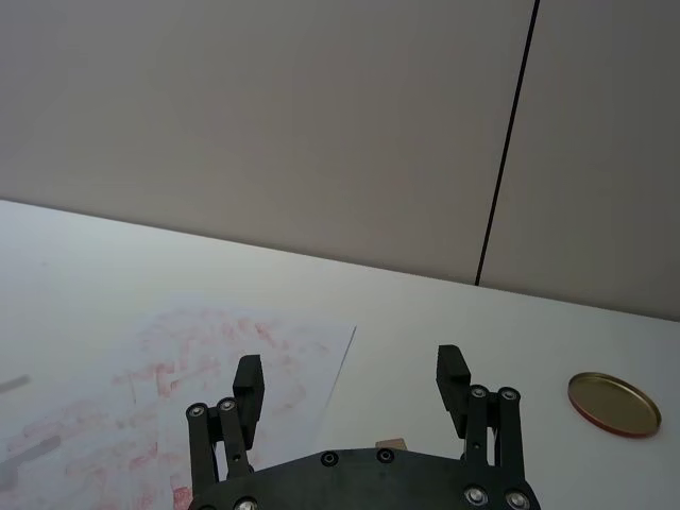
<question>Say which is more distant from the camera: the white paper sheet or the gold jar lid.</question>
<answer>the gold jar lid</answer>
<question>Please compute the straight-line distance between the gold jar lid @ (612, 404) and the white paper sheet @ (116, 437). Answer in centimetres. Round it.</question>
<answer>roughly 39 cm</answer>
